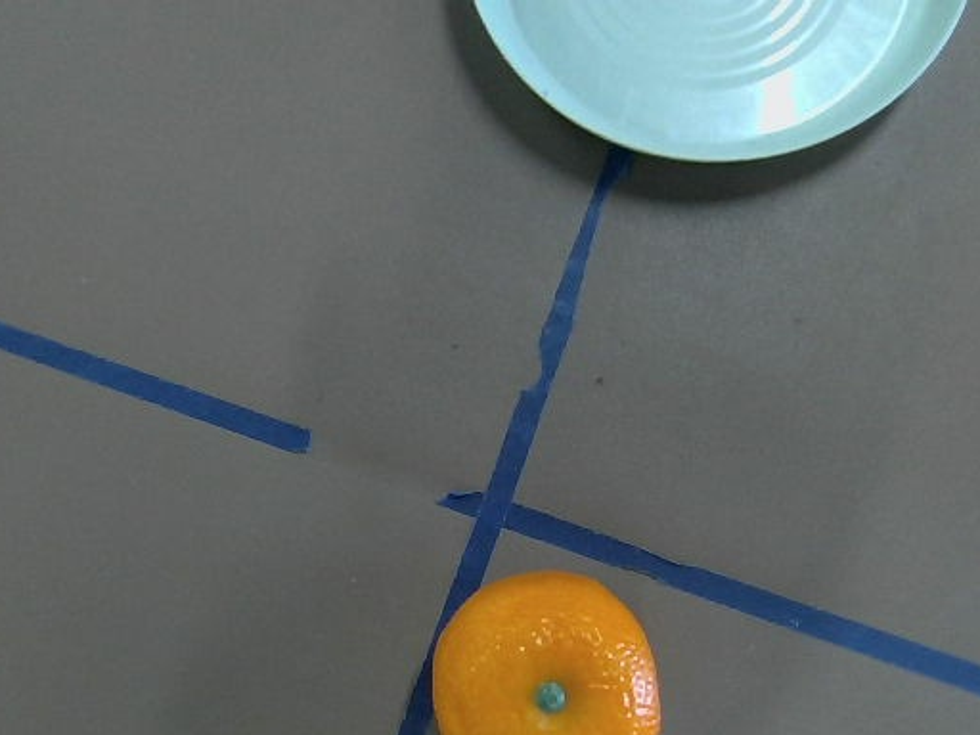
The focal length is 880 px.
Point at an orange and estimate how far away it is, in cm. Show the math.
Location: (544, 678)
Edge pixels: (436, 707), (656, 676)
Size in the image = √((656 − 436)² + (707 − 676)²) = 222 px
Actual size ≈ 6.6 cm
Depth = focal length × actual size / size in the image = 880 × 6.6 / 222 = 26.2 cm
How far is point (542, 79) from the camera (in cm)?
30.3
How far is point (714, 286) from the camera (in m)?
0.303
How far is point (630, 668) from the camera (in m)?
0.259
